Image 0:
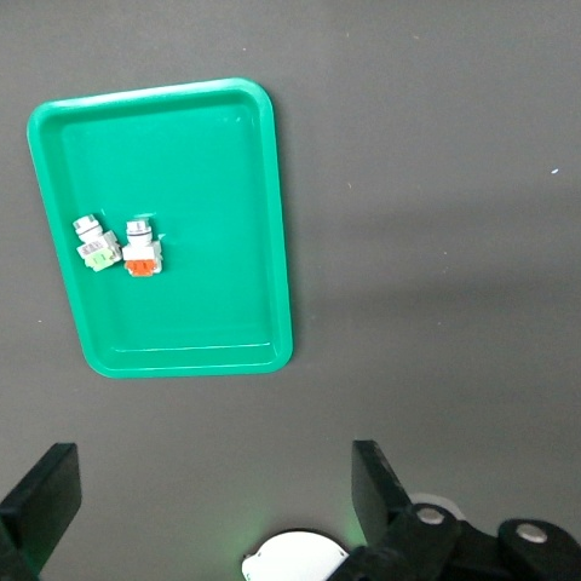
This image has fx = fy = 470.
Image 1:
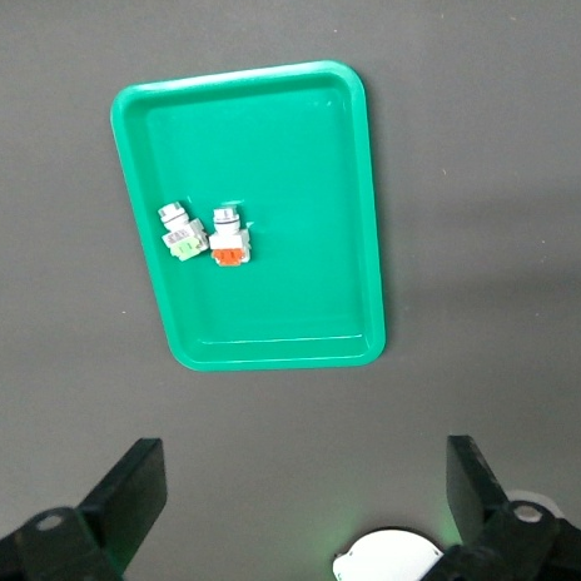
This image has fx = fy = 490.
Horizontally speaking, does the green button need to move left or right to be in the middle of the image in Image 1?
Right
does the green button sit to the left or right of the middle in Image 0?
Left
